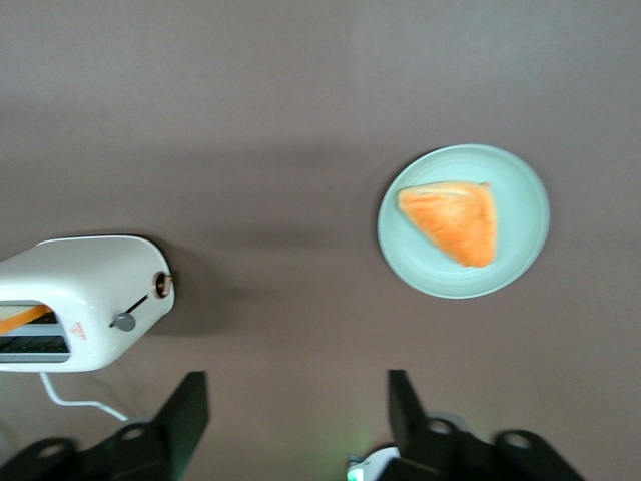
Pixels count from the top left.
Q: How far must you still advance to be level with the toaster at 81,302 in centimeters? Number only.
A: 26.7
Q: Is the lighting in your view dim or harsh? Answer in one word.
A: Dim
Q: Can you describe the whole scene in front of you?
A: I'm looking down at a plain grey-brown surface with a white toaster on the left and a light blue-green plate on the right. A triangular piece of what looks like bread sits on the plate, and something orange is in the toaster's slot. My two dark gripper fingers show along the bottom edge.
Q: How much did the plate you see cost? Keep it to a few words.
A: I can't tell its price.
